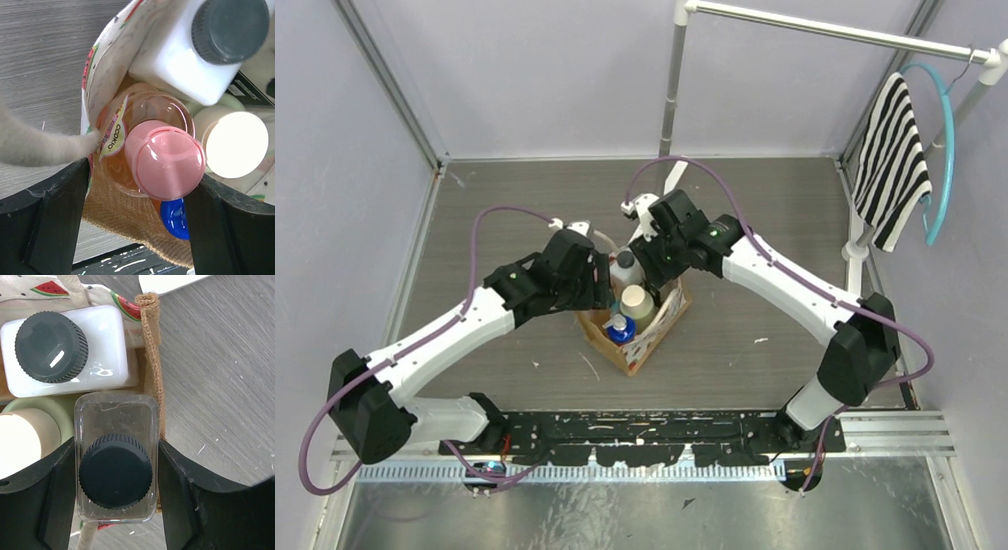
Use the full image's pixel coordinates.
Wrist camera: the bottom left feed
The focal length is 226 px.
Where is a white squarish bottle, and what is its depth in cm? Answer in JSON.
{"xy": [65, 349], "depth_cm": 10.8}
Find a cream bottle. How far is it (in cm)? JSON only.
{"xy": [13, 443], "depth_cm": 14.6}
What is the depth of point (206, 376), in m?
0.295
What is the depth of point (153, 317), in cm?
13.5
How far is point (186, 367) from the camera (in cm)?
29.3
